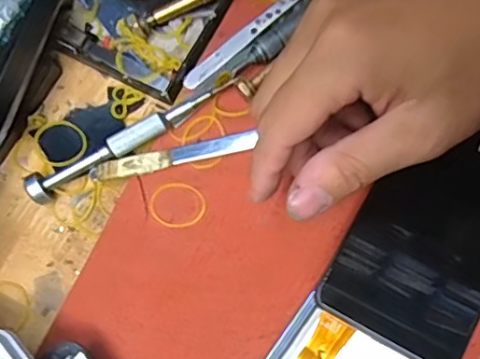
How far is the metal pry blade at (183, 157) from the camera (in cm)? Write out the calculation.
Opposite edges: (89, 176), (257, 139)
True span ≈ 9.4 cm
Apparent span = sqrt((257 - 89)^2 + (176 - 139)^2) = 172 px
Focal length ≈ 540 px
Depth = focal length * true span / apparent span = 540 * 9.4 / 172 = 29.5 cm
